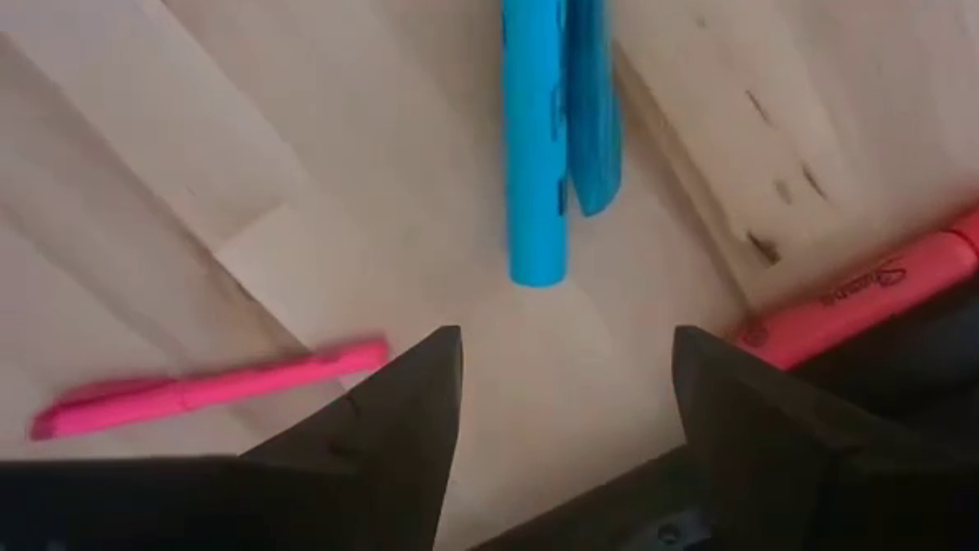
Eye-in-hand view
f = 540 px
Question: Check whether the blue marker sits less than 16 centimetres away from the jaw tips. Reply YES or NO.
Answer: YES

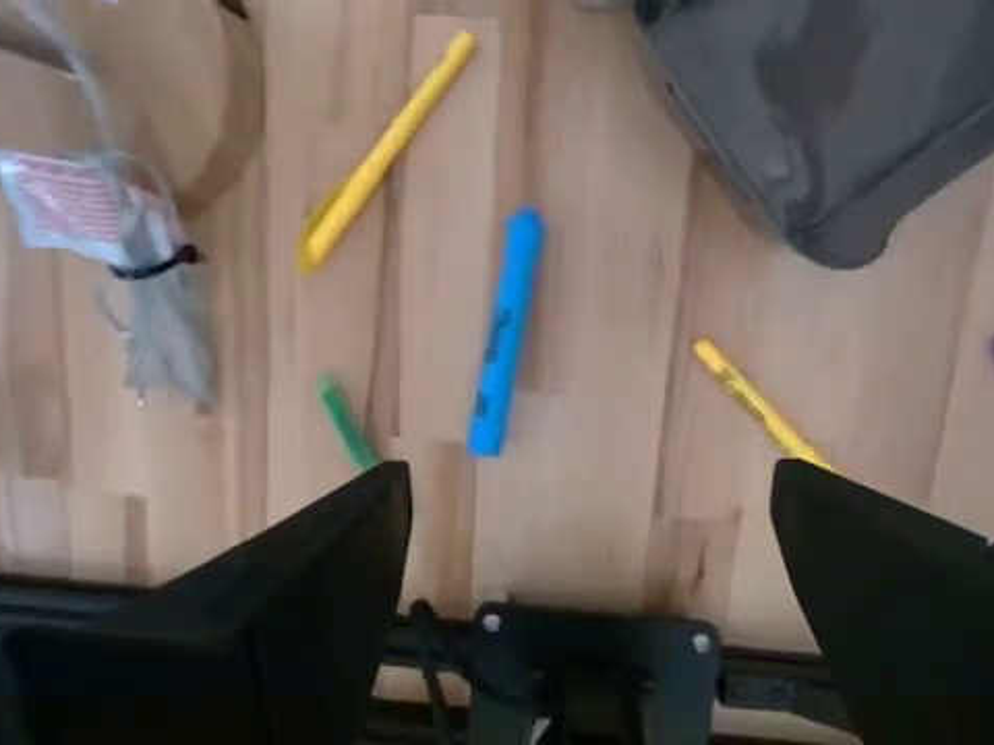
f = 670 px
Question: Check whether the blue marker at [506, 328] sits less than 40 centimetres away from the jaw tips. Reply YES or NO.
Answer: YES

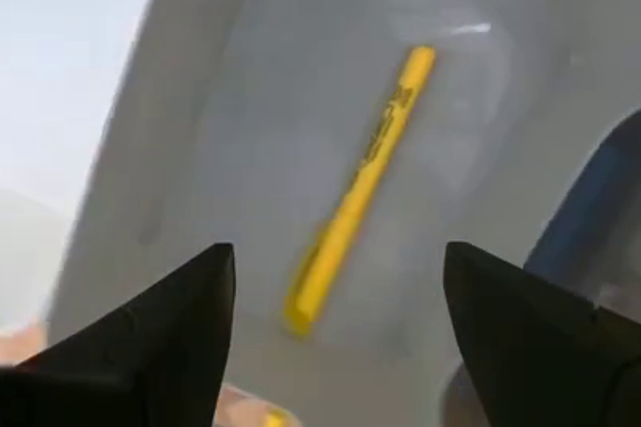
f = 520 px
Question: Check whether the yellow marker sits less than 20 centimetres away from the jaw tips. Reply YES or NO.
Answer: YES

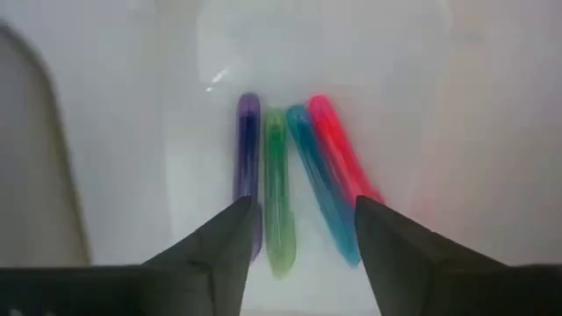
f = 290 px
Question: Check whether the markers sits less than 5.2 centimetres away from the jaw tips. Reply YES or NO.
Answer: YES

